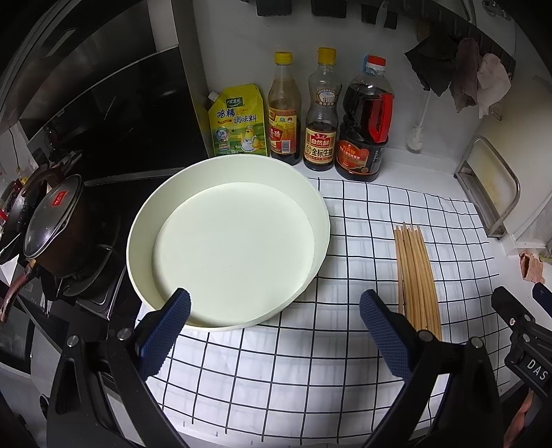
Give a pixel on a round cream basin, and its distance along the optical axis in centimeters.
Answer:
(321,221), 27.9 centimeters

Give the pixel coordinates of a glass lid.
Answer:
(51, 214)

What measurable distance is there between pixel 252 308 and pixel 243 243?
0.100 metres

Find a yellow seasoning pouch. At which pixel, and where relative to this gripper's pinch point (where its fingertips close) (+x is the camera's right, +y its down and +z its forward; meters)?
(237, 121), offset (-0.082, -0.277, 0.284)

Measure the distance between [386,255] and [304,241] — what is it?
0.467 feet

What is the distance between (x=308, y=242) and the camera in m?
0.307

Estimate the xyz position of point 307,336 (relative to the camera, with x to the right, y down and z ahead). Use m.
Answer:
(0.042, 0.138, 0.252)

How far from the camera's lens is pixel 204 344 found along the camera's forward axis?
24.6 centimetres

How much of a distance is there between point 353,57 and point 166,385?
2.064ft

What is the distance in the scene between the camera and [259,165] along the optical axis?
354mm

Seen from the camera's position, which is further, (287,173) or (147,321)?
(287,173)

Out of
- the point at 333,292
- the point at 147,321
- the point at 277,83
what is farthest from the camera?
the point at 277,83

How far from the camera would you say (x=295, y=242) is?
30.8cm

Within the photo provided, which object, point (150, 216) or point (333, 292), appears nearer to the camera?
point (333, 292)

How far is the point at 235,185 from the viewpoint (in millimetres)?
382

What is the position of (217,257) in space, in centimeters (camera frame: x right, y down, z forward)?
(-8.4, 3.8, 29.9)

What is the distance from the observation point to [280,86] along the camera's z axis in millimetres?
312

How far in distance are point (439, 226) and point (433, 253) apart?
69 millimetres

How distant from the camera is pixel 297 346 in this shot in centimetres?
24.4

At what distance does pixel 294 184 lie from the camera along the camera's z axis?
0.329 metres
